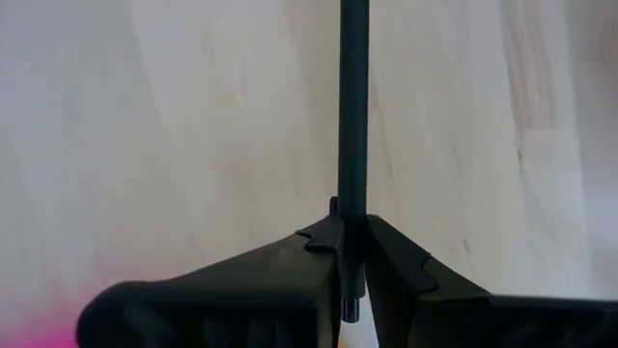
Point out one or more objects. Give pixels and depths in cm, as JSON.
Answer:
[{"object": "black pen", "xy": [353, 115], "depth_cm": 10.9}]

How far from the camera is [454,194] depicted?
22.7 cm

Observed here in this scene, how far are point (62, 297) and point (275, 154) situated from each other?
0.173 m

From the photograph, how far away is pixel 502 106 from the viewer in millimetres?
223

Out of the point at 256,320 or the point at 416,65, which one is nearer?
the point at 256,320

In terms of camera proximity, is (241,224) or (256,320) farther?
(241,224)

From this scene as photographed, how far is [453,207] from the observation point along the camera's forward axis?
0.749 feet

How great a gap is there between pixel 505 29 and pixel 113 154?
27.8cm

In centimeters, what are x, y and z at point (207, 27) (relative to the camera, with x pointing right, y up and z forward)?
(-6.6, 9.4, 19.6)

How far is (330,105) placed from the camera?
21.0 cm

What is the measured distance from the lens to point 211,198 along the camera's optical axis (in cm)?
21.0

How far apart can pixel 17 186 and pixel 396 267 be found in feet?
0.796

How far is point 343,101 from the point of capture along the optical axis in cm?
11.0

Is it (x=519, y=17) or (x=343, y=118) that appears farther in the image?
(x=519, y=17)

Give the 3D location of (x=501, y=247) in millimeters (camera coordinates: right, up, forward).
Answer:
(145, -54, 237)

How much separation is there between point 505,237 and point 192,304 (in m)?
0.259

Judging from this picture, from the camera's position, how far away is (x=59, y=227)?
7.96 inches

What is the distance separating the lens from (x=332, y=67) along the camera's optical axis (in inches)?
8.15
